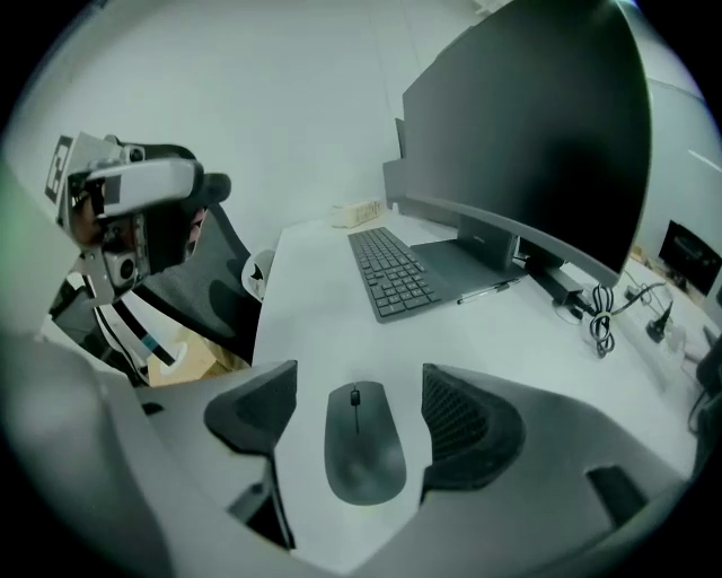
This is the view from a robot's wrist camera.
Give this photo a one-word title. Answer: Workstation
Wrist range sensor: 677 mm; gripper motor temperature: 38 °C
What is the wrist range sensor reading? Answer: The wrist range sensor reads 677 mm.
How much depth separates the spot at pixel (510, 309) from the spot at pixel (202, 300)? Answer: That's about 7.5 centimetres.
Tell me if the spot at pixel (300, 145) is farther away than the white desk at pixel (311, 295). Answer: yes
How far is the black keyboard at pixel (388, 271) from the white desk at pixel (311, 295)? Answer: About 15.8 centimetres apart.
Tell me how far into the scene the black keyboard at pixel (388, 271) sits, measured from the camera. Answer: Around 32.9 centimetres.
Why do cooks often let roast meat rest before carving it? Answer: Resting helps the meat hold on to its juices when it is cut.
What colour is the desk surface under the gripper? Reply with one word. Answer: White
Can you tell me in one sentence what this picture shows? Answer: A robot's gripper is open around a computer mouse on a desk, with a keyboard and a large monitor further back and another robotic gripper off to the left.
